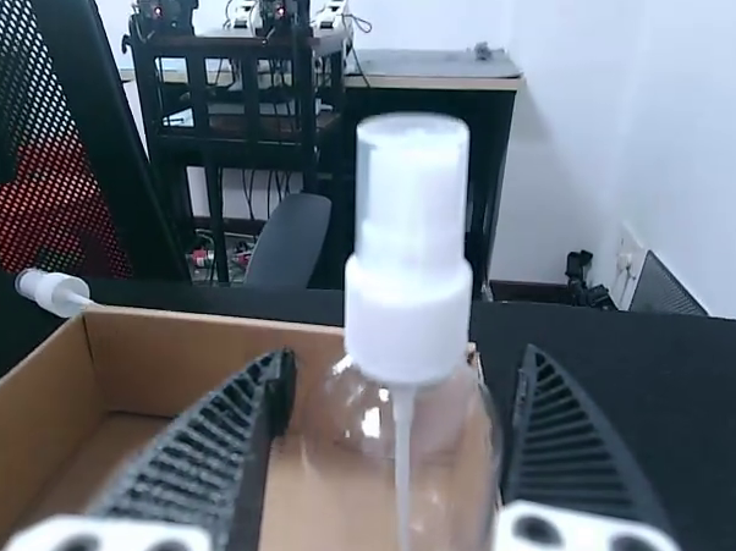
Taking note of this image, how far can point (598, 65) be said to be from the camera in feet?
4.920

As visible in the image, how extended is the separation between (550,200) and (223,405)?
170.0 centimetres

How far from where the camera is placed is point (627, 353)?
26.0cm

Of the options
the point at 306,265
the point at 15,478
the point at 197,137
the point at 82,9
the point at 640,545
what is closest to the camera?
the point at 640,545

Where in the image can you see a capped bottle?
(408, 400)

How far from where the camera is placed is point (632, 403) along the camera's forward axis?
23.3 centimetres

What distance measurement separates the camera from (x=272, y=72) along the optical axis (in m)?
1.166

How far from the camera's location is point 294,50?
1.055 metres

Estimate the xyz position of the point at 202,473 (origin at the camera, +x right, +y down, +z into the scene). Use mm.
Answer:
(-27, 32, 91)

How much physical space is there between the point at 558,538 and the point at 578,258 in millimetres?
1706

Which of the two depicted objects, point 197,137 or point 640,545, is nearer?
point 640,545

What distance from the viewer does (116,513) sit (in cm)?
8.3

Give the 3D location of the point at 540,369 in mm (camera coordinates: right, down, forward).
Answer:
(36, 19, 116)

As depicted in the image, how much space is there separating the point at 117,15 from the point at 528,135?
1.372m

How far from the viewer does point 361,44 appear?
5.555 ft

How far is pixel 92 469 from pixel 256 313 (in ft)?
0.363

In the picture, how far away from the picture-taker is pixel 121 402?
23.0 centimetres

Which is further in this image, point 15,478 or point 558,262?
point 558,262
